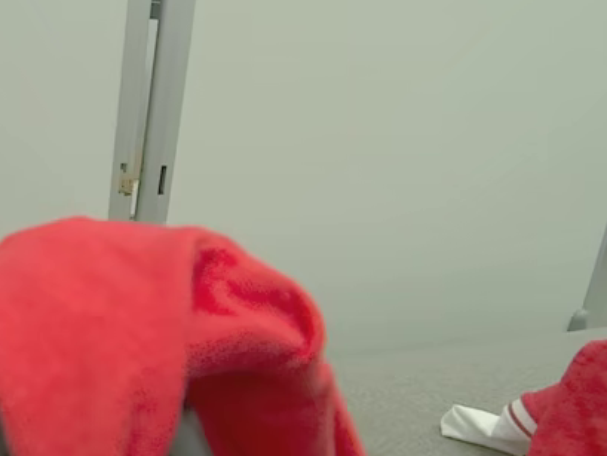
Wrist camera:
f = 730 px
Question: Quick one: depth of point <537, 143> (meters)? Tell me briefly.
Answer: Depth: 1.334 m.

Question: Quick one: depth of point <376, 334> (meters)? Tell me briefly.
Answer: Depth: 1.197 m.

Question: Quick one: depth of point <411, 153> (meters)? Tell me briefly.
Answer: Depth: 1.141 m.

Question: Quick one: depth of point <586, 51> (meters)? Tell me briefly.
Answer: Depth: 1.355 m.

